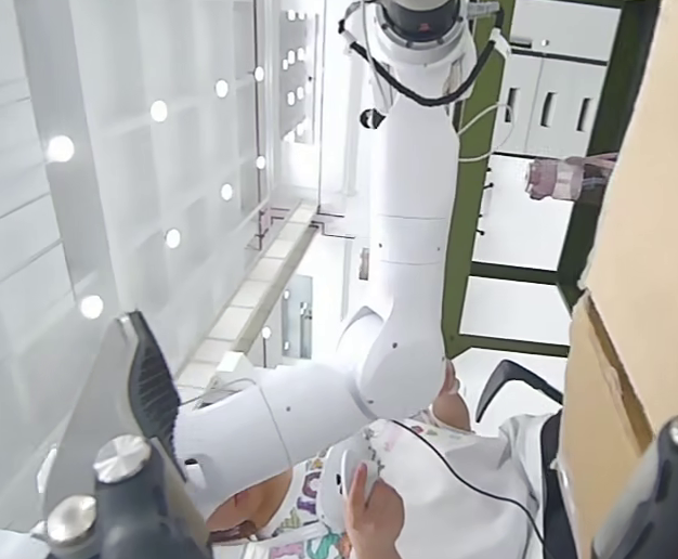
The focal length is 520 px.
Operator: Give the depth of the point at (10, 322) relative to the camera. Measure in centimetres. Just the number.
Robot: 475.9
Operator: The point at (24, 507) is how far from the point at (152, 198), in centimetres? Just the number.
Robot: 316.5
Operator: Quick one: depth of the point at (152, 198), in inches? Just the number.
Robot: 235.4
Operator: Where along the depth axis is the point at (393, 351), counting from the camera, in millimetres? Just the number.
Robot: 505
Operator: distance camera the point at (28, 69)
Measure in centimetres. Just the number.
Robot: 484.3
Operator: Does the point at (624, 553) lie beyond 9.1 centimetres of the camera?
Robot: no
